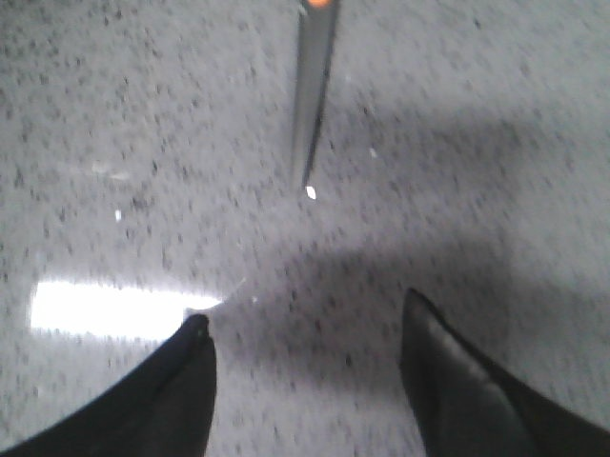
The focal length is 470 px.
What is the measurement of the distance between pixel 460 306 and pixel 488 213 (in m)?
0.04

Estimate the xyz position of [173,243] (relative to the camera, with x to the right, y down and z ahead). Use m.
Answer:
(-0.052, 0.010, 0.191)

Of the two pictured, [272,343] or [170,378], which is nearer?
[170,378]

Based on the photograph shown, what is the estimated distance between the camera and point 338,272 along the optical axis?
0.19 metres

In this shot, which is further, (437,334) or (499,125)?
(499,125)

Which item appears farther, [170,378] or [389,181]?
[389,181]

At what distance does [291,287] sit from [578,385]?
0.403 ft

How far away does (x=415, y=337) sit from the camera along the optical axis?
0.343 ft

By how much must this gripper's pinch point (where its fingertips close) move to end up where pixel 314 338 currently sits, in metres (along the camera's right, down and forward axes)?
(0.002, 0.017, 0.074)

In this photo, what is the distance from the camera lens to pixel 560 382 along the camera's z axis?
0.19 m

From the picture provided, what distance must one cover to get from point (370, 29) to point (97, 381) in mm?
181

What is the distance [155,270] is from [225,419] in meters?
0.07

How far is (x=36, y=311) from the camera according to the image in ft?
0.62

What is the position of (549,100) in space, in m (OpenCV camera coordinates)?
(0.103, -0.049, 0.197)

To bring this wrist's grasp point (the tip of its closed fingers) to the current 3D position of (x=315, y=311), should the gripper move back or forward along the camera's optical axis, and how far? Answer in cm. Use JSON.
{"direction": "forward", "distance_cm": 7.5}

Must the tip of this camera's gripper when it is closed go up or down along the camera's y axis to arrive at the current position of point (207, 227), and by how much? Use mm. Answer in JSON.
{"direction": "up", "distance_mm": 28}

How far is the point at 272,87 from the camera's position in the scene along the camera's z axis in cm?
19.5

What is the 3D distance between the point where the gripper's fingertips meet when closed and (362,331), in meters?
0.08

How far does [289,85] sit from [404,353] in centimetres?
12.2

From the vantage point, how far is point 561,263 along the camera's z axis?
194mm

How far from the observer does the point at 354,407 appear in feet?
0.62

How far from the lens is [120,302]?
7.46 inches

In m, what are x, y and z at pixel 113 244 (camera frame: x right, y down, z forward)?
(-0.076, 0.011, 0.190)

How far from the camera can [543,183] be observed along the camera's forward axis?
19.6 centimetres

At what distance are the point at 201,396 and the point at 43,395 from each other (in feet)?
0.40
